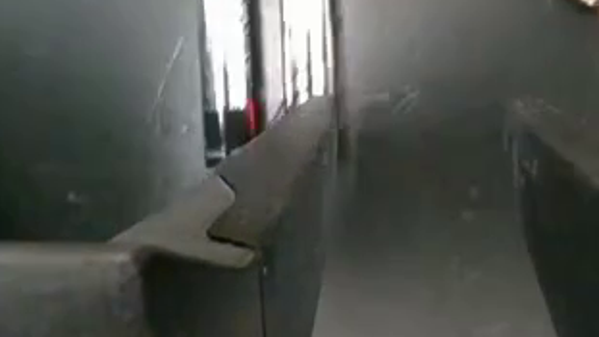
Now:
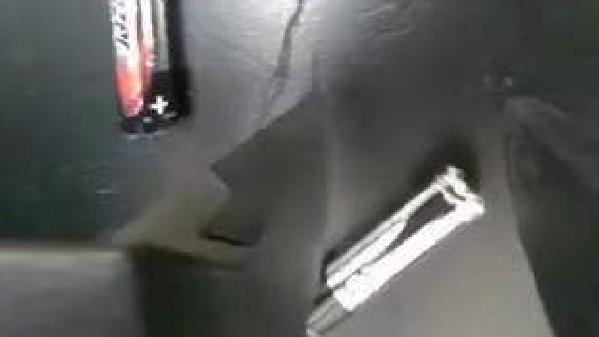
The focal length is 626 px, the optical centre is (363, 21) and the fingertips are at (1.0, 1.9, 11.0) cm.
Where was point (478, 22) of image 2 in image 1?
[460, 131]
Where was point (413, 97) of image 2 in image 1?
[401, 187]
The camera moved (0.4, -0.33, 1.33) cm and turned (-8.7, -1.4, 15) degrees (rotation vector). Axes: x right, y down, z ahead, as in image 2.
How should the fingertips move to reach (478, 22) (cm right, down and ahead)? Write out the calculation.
Same point in image 1: (460, 131)
Lens distortion: small
With the camera's turn undone = (460, 131) rotated by (8.7, 1.4, -15) degrees = (487, 6)
Disparity in y = 6 - 22 = -16 px
Pixels from centre = 6 - 21 = -15 px
Depth = (focal length × move down - pixels from centre × move ahead) / disparity = (626 × (-0.33) - (-15) × 1.33) / (-16) = (-206.58 - (-19.95)) / (-16) = -186.63 / (-16) = 11.7 cm
Right of the camera = (x - centre x) × depth / focal length = (478 - 363) × 11.7 / 626 = 2.1 cm
Down from the camera = (y - centre y) × depth / focal length = (22 - 21) × 11.7 / 626 = 0.0 cm
Offset = (right, down, depth) - fingertips = (2.1, 0.0, 11.7) - (1.0, 1.9, 11.0) = (1.1, -1.9, 0.7) cm
Is that point where the fingertips would close? maybe
